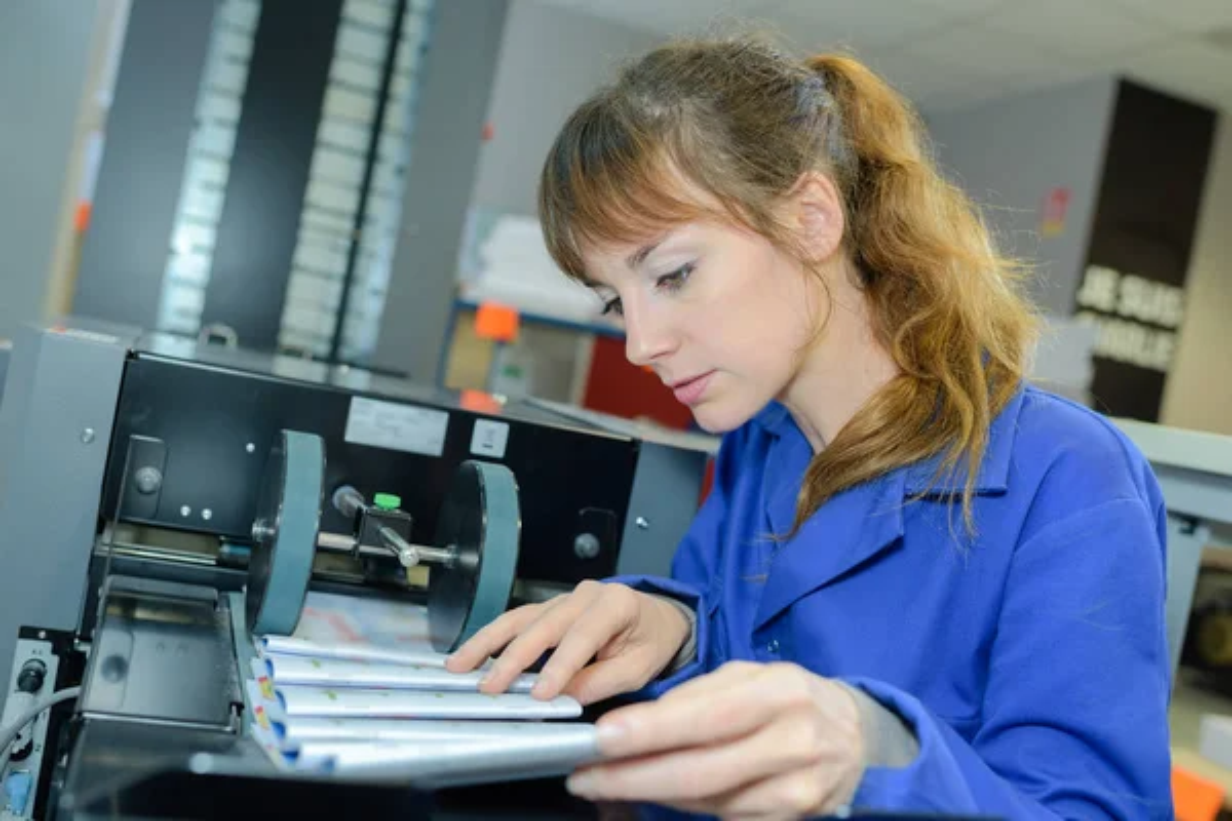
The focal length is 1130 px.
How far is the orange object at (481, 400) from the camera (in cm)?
119.4
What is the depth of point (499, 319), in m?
4.20
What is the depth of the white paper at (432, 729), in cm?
50.4
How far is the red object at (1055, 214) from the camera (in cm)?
556.2
